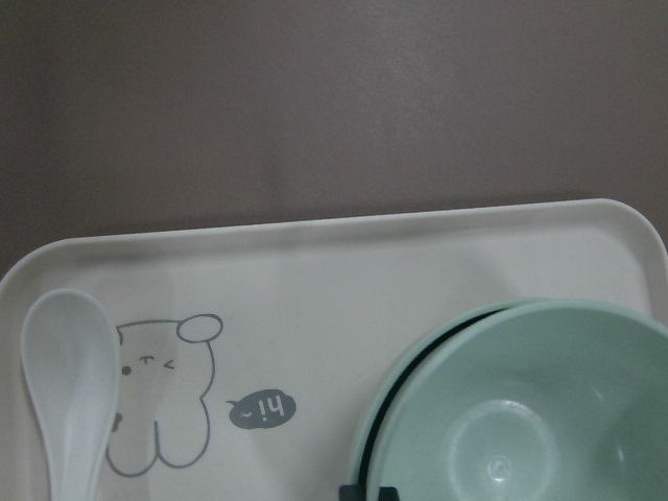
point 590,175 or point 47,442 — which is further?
point 590,175

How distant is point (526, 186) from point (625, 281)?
0.070 metres

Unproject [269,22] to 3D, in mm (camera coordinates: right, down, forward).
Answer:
(-32, -114, 239)

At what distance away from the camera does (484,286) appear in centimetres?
23.7

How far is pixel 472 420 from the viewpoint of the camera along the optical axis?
200 millimetres

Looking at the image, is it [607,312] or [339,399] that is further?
[339,399]

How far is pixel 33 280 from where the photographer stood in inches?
7.90

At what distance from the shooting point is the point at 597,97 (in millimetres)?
264

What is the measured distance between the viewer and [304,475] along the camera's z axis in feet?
0.692

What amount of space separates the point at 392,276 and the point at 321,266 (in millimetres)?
34

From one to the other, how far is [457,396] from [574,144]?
6.02 inches

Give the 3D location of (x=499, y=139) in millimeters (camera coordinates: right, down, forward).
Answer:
(85, -59, 251)

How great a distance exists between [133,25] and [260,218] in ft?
0.360

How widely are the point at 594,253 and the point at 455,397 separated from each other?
116mm

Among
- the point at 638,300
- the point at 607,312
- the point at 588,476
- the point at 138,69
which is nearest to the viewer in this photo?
the point at 607,312

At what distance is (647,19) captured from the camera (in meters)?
0.276

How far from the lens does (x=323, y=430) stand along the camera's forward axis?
21.5 centimetres

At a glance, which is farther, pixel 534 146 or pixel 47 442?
pixel 534 146

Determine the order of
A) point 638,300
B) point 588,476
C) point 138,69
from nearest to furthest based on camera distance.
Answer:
1. point 588,476
2. point 138,69
3. point 638,300

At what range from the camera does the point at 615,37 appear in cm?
27.1

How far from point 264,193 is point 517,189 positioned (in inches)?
5.03

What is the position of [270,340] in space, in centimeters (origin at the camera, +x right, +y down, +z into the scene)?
(-2.8, 3.9, 21.7)

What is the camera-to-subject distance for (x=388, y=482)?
7.12 inches
